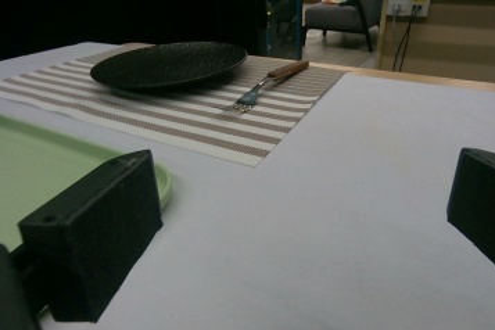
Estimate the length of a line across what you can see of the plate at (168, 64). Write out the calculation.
Physical span ≈ 20.3 cm
Edge pixels: (92, 76), (247, 53)
Apparent span = sqrt((247 - 92)^2 + (76 - 53)^2) = 157 px
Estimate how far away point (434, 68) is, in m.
1.38
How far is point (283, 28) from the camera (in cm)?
181.6
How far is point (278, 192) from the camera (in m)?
0.21
